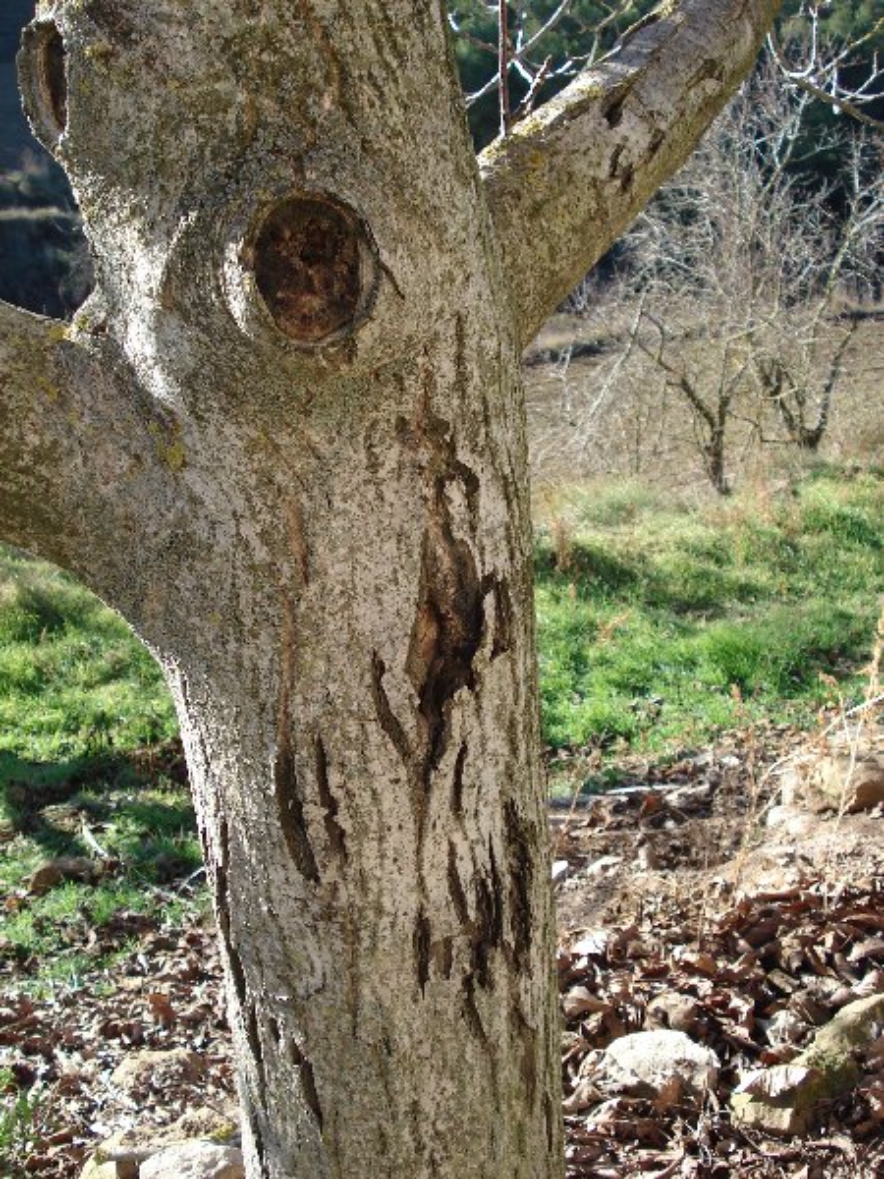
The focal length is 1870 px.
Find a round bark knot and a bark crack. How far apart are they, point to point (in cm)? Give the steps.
Round bark knot: at (313, 268), depth ~ 132.8 cm
Bark crack: at (291, 806), depth ~ 142.2 cm
Difference in the image plane ~ 39.4 cm
Depth difference = 142.2 - 132.8 = 9.4 cm
Straight-line distance = sqrt(difference in the image plane**2 + depth difference**2) = sqrt(39.4**2 + 9.4**2) = 40.5 cm
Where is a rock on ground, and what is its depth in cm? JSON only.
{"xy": [659, 1067], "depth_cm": 224.3}
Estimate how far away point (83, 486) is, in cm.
140.6
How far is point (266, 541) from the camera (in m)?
1.385
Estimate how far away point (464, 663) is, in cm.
142.5
